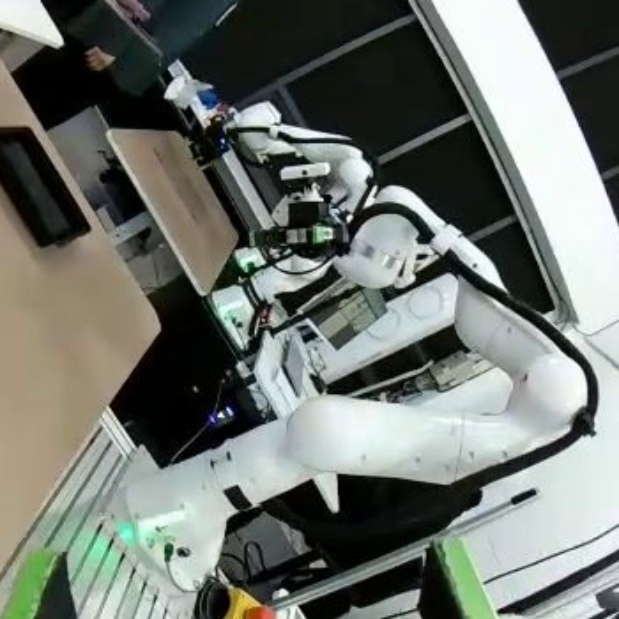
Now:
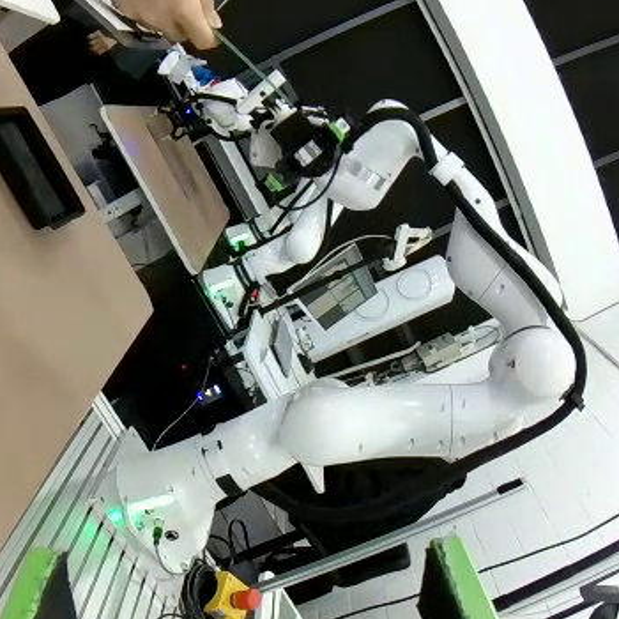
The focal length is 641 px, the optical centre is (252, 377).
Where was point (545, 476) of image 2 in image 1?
[559, 485]
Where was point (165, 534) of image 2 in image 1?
[176, 551]
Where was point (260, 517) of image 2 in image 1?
[275, 538]
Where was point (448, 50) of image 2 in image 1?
[451, 65]
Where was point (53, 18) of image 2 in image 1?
[57, 41]
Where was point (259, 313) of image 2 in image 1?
[269, 334]
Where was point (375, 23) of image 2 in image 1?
[379, 43]
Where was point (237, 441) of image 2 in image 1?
[247, 452]
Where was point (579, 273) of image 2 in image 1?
[589, 286]
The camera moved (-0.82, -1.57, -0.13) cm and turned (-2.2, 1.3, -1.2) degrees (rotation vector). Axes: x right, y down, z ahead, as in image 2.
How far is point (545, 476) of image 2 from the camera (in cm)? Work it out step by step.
In image 1: (559, 485)
Lens distortion: too large to triangulate
Estimated depth ≈ 334.6 cm
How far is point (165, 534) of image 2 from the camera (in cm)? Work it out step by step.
In image 1: (176, 551)
Lens distortion: small
Corrected for the turn = (176, 551) rotated by (2.2, -1.3, 1.2) degrees = (159, 524)
Shift in y = 524 − 534 = -10 px
Pixels from centre = 524 − 377 = 147 px
Depth = (focal length × move down − pixels from centre × move ahead) ÷ shift = (641 × (-1.57) − 147 × (-0.13)) ÷ (-10) = (-1006.37 − (-19.11)) ÷ (-10) = -987.26 ÷ (-10) = 98.7 cm
